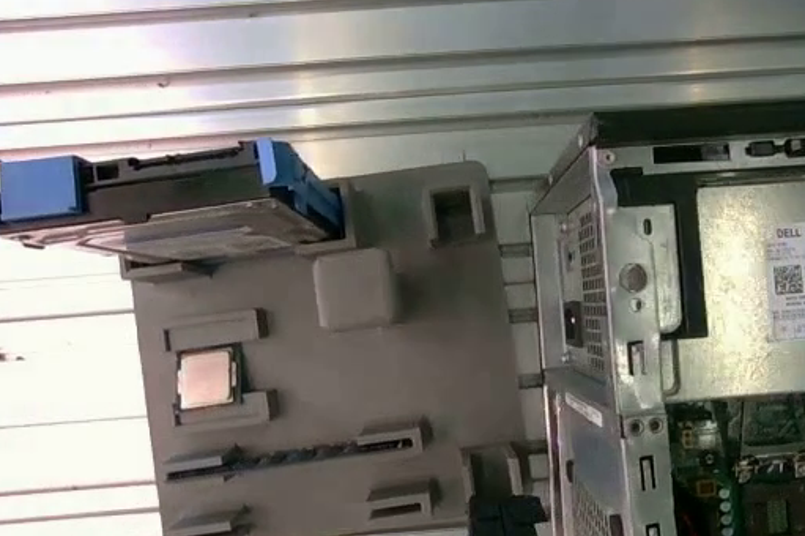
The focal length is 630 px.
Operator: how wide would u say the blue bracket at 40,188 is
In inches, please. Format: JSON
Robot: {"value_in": 1.1}
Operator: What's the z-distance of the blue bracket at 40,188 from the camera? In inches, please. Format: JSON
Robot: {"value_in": 8.5}
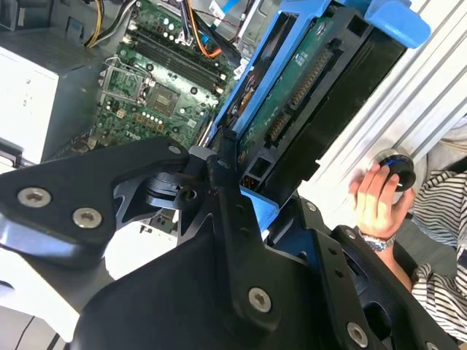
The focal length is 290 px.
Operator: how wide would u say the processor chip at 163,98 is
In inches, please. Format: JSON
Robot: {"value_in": 1.7}
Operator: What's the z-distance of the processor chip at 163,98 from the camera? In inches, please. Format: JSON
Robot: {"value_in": 18.3}
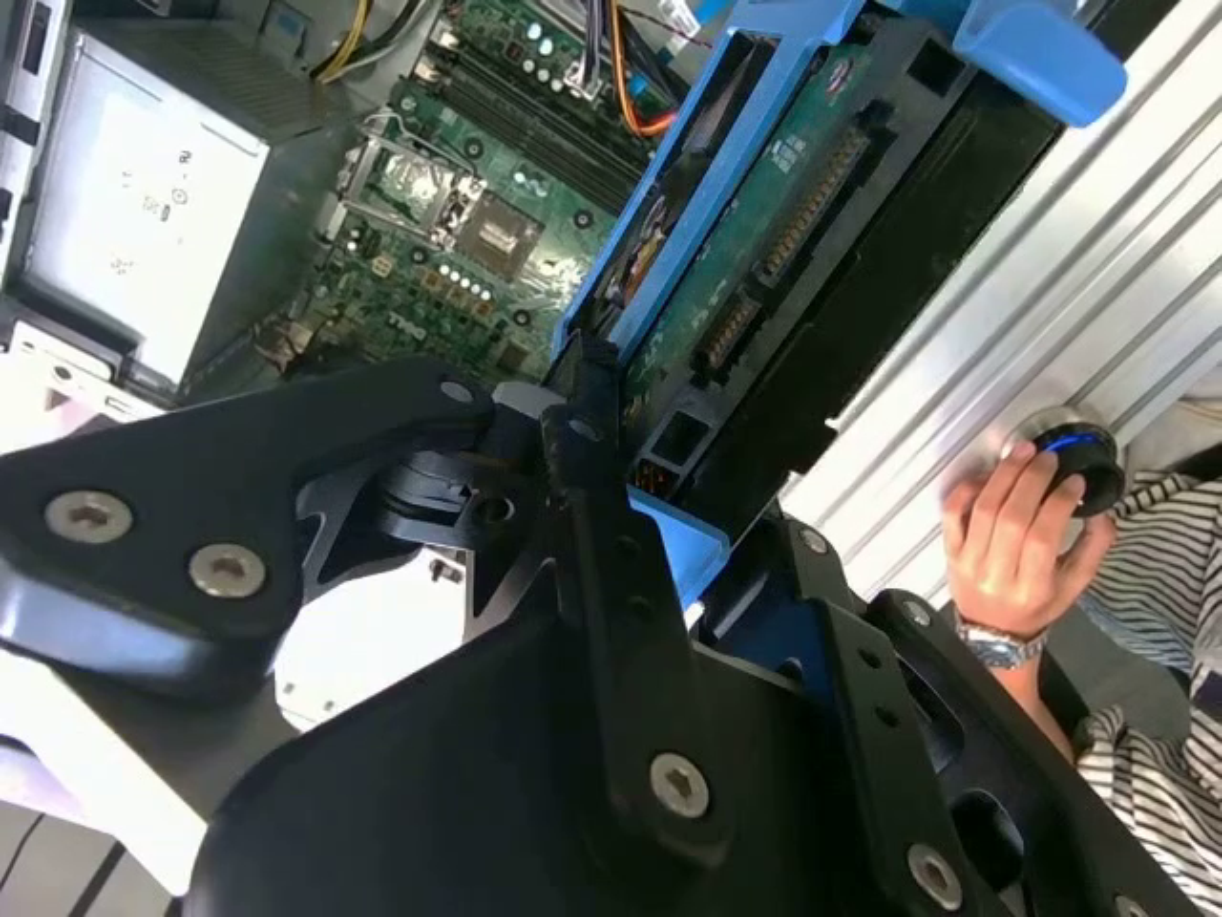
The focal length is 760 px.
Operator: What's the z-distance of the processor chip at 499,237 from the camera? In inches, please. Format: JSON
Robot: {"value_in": 18.3}
